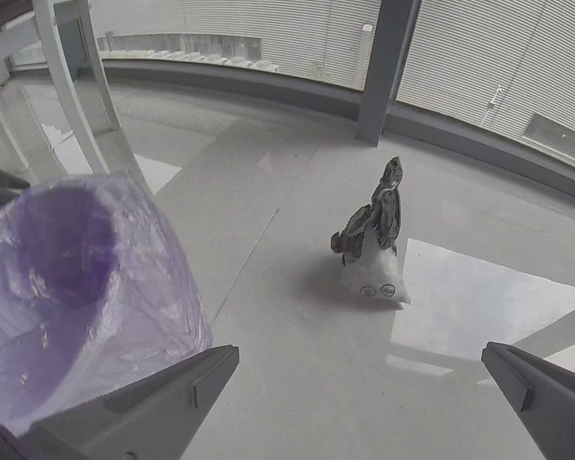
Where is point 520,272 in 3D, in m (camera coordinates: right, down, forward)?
(0.446, 0.090, 0.388)

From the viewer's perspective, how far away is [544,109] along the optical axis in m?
0.45

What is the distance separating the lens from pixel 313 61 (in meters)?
0.71

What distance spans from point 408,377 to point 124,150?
82.3 centimetres

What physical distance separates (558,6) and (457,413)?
0.86 meters

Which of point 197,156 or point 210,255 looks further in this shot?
point 197,156

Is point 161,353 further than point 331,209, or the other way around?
point 331,209

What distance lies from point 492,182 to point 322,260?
49.3 cm

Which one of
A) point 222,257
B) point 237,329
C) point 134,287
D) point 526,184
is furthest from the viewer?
point 526,184

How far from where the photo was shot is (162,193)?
0.56 metres

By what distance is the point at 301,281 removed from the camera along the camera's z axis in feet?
1.41

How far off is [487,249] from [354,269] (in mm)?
295

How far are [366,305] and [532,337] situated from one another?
1.009 feet

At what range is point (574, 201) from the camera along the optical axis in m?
0.48

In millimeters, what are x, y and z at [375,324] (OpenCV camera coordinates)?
(127, 145, 376)

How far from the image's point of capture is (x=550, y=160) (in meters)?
0.50

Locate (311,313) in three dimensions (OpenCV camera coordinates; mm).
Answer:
(33, 126, 397)

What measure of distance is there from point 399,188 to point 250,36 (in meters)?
0.66

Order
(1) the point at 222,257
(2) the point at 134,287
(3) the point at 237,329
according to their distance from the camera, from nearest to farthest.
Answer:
(2) the point at 134,287 → (3) the point at 237,329 → (1) the point at 222,257

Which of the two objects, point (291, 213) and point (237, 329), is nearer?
point (237, 329)

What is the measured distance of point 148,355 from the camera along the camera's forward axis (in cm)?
17.7

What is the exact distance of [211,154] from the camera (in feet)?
2.10

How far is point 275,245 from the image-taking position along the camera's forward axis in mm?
472
